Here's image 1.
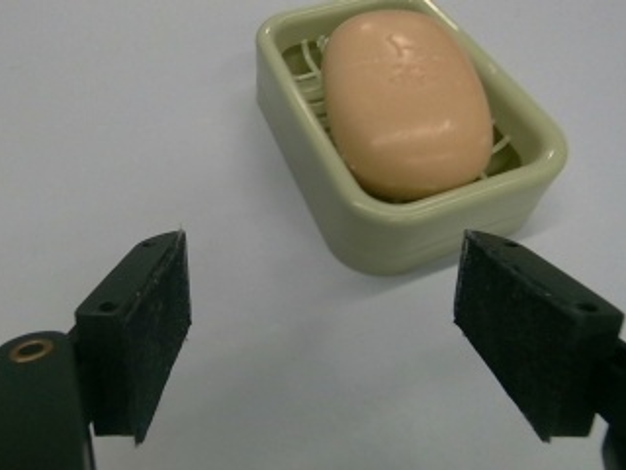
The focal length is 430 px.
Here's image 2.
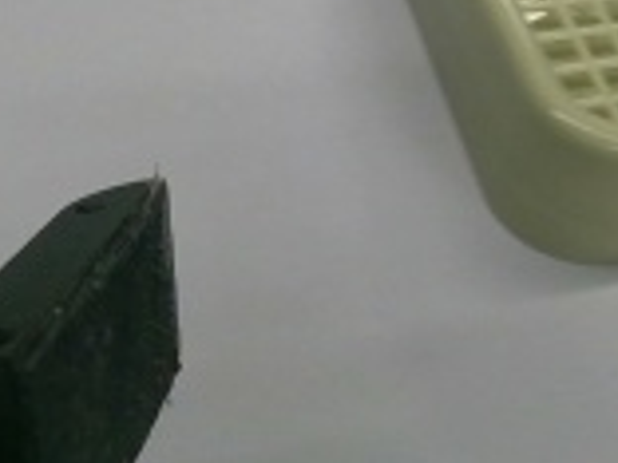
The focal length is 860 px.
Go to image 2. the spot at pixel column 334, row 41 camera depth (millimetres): 198
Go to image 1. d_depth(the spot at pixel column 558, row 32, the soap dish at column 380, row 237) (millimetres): 98
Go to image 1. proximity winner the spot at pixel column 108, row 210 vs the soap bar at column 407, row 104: soap bar at column 407, row 104
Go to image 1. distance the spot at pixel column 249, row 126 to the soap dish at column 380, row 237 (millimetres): 92
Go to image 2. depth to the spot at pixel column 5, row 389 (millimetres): 68
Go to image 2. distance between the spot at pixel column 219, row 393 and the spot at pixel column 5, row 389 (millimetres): 84
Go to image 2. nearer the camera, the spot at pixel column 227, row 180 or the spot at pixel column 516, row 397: spot at pixel column 516, row 397
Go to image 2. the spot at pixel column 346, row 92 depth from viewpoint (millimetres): 189
